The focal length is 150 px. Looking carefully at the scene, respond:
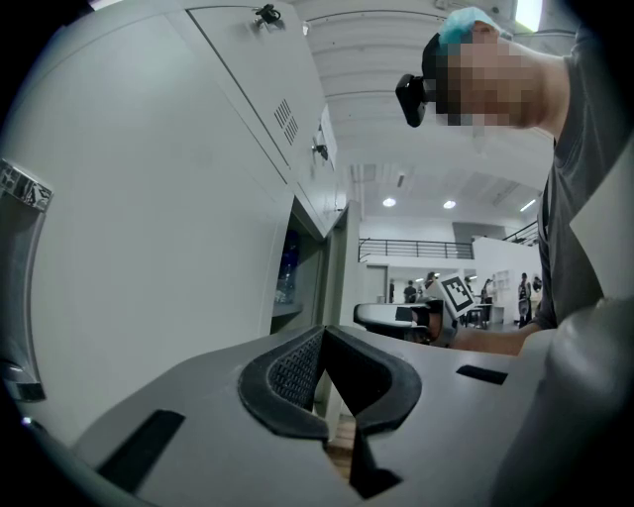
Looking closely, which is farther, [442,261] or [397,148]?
[442,261]

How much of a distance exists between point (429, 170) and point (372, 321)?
5.136 m

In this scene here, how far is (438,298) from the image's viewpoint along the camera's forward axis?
0.620 ft

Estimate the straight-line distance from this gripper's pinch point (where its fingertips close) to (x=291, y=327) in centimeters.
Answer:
39.8

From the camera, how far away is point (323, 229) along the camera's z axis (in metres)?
0.446

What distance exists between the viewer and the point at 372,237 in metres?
6.211

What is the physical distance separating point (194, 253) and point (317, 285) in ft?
1.277

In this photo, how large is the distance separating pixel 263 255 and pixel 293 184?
0.145 m

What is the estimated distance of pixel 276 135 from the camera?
18.2 centimetres

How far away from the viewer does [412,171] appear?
3761 mm

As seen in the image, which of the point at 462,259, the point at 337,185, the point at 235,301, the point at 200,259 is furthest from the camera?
the point at 462,259

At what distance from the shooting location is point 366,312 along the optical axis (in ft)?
0.641

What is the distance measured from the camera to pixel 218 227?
0.117 meters

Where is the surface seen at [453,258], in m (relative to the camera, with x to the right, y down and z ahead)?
(5.178, 0.091, 4.883)

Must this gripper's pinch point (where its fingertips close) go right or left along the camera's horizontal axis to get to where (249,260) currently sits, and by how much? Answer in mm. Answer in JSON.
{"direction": "left", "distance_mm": 90}

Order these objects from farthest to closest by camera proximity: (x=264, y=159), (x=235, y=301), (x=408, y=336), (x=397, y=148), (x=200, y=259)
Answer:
1. (x=397, y=148)
2. (x=408, y=336)
3. (x=264, y=159)
4. (x=235, y=301)
5. (x=200, y=259)

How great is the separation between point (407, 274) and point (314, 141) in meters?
6.280

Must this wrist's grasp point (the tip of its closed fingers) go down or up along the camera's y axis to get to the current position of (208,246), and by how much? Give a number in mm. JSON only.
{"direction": "up", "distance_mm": 62}

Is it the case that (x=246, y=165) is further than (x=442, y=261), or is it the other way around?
(x=442, y=261)

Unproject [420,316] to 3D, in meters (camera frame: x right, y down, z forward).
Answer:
(0.143, 0.088, 0.190)

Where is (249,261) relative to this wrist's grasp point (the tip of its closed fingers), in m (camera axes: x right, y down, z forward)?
(-0.090, -0.047, 0.049)

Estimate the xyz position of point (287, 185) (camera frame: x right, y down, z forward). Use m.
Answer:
(-0.057, -0.116, 0.230)

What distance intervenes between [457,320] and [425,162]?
6.151 feet

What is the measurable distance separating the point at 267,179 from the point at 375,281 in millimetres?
641

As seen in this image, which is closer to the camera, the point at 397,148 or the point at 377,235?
the point at 397,148

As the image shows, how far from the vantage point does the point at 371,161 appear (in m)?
1.496

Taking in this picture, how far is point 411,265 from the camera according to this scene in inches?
217.92
